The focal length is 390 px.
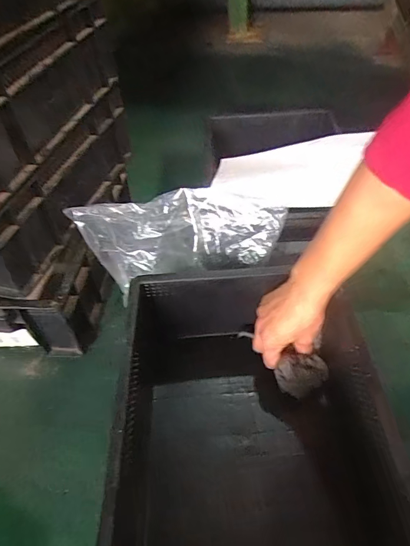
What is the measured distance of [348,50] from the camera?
4.053 ft

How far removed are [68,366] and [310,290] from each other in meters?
0.329

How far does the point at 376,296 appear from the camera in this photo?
68.1cm

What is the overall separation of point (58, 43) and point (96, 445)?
0.456 m

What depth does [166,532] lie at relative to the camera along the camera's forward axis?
0.373 m

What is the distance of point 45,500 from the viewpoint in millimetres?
411

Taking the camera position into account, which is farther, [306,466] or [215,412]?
[215,412]

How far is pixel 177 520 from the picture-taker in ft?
1.252

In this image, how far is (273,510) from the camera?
0.388 meters

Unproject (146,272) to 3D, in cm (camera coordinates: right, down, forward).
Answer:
(-7.6, -0.1, 51.4)

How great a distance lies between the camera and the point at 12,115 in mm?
388

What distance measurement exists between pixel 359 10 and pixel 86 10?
1476 millimetres

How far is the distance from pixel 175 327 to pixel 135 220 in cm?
15.2

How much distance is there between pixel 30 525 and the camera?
0.398 meters

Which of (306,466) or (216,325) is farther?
(216,325)

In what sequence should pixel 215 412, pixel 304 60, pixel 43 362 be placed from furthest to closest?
1. pixel 304 60
2. pixel 43 362
3. pixel 215 412

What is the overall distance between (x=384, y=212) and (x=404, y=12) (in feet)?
4.358

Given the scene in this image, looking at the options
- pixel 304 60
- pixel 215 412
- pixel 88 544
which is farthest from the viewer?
pixel 304 60

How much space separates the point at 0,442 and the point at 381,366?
46.9cm

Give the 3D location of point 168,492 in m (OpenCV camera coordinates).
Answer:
(-0.037, 0.222, 0.398)

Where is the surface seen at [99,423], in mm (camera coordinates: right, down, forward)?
(-124, 177, 461)

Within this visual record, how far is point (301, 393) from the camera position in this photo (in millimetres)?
461

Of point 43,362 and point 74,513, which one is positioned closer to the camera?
point 74,513
